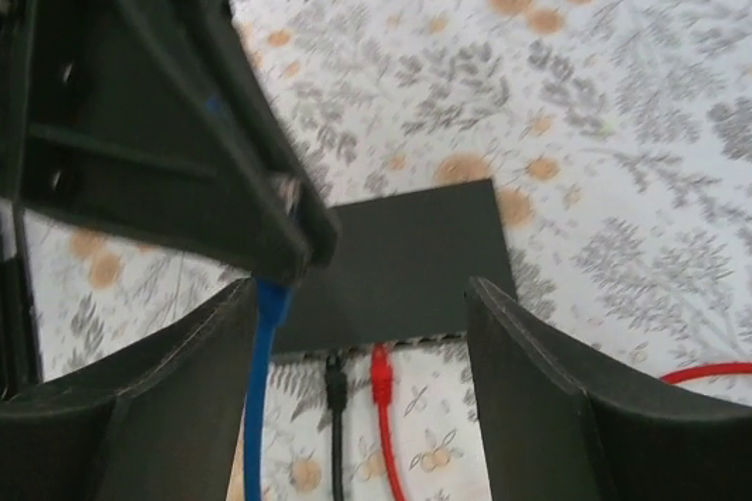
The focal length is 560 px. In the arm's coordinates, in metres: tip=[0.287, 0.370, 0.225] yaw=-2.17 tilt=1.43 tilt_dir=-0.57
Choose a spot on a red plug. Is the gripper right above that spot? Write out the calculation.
Red plug: pixel (383, 370)
Where the gripper would land: (442, 435)
Offset right in the image ~ -0.031 m
Offset up in the image ~ 0.035 m
Image right, in the arm's axes = (cos(yaw), sin(yaw)) = (cos(-2.17), sin(-2.17)) = (-0.564, -0.826)
Image up, in the arm's axes = (-sin(yaw), cos(yaw)) = (0.826, -0.564)
Move = offset right * image right + offset up * image up = -0.031 * (-0.564, -0.826) + 0.035 * (0.826, -0.564) = (0.046, 0.006) m
New position = tip + move = (0.287, 0.370) + (0.046, 0.006) = (0.333, 0.376) m
Length of the move = sqrt(0.046**2 + 0.006**2) = 0.046 m
Lined up (within 0.02 m)? 0.046 >= 0.02, so no
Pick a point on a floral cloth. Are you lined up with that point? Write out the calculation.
Floral cloth: pixel (586, 41)
Where the gripper would land: (442, 435)
Offset right in the image ~ 0.133 m
Offset up in the image ~ 0.284 m
Image right, in the arm's axes = (cos(yaw), sin(yaw)) = (cos(-2.17), sin(-2.17)) = (-0.564, -0.826)
Image up, in the arm's axes = (-sin(yaw), cos(yaw)) = (0.826, -0.564)
Move = offset right * image right + offset up * image up = 0.133 * (-0.564, -0.826) + 0.284 * (0.826, -0.564) = (0.160, -0.270) m
New position = tip + move = (0.287, 0.370) + (0.160, -0.270) = (0.447, 0.100) m
Length of the move = sqrt(0.160**2 + (-0.270)**2) = 0.314 m
Lined up (within 0.02 m)? 0.314 >= 0.02, so no
